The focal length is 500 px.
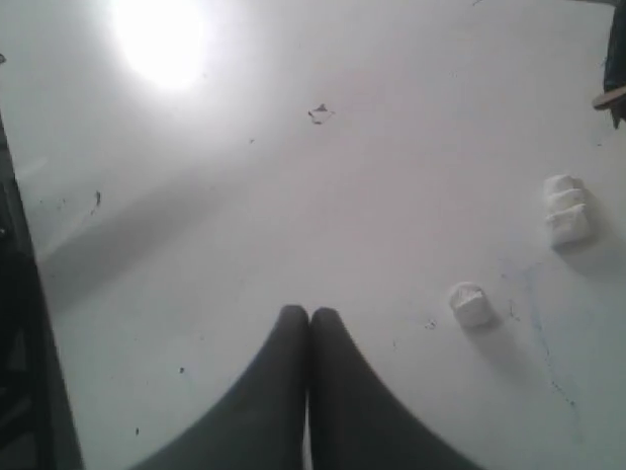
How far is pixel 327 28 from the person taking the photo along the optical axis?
0.520 m

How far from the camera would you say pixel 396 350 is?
305mm

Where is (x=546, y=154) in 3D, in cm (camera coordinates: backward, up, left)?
(-35.2, 5.7, -16.4)

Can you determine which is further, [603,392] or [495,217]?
[495,217]

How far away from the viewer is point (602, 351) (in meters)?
0.273

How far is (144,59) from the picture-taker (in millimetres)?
594

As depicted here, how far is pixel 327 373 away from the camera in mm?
88

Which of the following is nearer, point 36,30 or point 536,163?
point 536,163

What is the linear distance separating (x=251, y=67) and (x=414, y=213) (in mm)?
272

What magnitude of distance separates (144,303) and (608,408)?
30.6 cm

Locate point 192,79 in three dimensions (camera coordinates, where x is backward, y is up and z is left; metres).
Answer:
(-0.541, 0.171, 0.132)

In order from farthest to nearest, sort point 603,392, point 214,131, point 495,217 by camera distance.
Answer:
point 214,131 > point 495,217 > point 603,392

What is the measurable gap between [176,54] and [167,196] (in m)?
0.227

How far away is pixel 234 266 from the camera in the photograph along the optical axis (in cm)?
37.8

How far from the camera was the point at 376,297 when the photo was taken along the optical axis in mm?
328

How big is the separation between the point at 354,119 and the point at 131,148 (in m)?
0.230

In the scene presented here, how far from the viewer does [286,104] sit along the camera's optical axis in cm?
47.0

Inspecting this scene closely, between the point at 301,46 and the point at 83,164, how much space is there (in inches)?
10.06

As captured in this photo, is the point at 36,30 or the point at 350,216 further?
the point at 36,30

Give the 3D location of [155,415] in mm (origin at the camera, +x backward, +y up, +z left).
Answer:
(-330, -116, 102)

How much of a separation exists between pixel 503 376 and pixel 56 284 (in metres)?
0.349

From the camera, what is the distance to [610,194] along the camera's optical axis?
0.323 meters

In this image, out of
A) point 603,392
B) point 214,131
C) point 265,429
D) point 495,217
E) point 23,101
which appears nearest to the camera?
point 265,429
